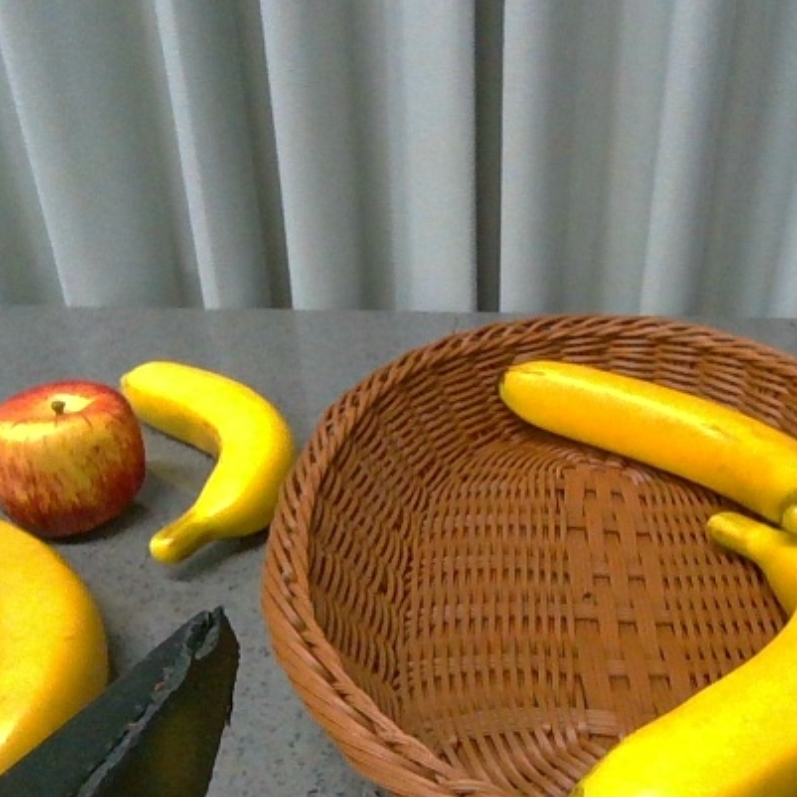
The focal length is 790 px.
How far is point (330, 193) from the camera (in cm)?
61.5
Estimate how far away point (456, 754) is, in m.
0.26
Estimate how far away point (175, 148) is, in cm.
62.2
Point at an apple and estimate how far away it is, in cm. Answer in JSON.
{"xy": [62, 444], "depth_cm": 35.2}
